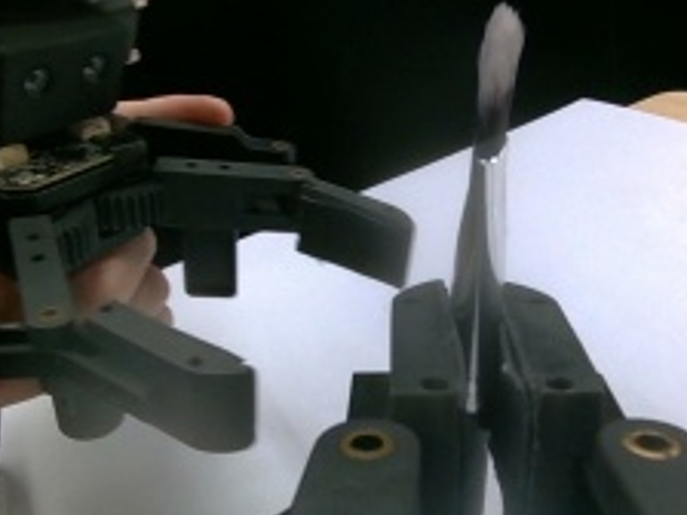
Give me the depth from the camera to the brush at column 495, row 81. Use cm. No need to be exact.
~9 centimeters
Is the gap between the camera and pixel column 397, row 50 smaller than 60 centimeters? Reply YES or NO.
NO
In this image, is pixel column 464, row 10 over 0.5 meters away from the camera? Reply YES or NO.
YES
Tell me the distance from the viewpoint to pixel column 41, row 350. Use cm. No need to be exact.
~15 centimeters
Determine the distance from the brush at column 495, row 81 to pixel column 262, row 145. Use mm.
~157 millimeters
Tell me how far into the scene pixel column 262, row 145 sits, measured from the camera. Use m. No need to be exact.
~0.24 meters
